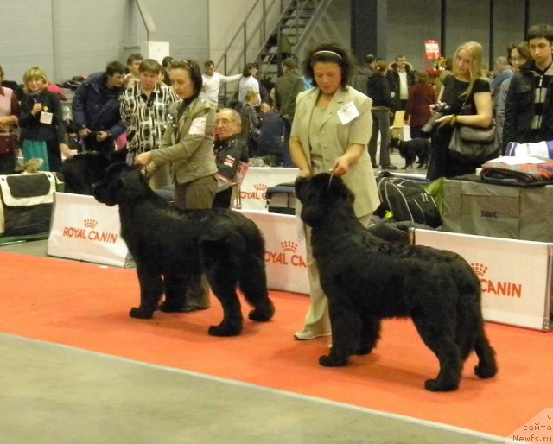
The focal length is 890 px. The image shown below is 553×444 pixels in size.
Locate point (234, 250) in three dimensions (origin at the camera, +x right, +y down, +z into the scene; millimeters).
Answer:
(-218, 151, 4617)

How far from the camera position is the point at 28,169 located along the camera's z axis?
784 cm

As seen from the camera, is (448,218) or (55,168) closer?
(448,218)

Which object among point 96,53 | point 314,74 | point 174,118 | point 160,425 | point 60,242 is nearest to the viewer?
point 160,425

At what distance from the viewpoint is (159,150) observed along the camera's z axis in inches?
194

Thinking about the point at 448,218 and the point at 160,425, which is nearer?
the point at 160,425

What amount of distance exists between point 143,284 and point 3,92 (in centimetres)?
420

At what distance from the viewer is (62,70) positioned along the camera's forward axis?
46.9ft

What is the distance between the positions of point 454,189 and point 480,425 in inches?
91.6

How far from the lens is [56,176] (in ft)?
25.5

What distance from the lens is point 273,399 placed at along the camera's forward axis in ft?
11.9

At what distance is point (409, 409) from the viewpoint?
3.50 metres

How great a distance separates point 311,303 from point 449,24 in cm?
1806

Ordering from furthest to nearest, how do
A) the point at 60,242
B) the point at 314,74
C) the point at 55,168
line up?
1. the point at 55,168
2. the point at 60,242
3. the point at 314,74

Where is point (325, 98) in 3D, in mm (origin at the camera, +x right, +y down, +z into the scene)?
(239, -608, 4348)

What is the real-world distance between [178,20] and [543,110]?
455 inches

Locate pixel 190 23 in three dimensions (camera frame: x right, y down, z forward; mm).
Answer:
(-1570, -3621, 16203)

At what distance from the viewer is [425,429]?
10.6ft

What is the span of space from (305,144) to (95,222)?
278cm

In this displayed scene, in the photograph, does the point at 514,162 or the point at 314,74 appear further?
the point at 514,162

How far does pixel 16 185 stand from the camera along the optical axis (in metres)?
7.51

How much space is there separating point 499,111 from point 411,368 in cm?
328

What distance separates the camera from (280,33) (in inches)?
667
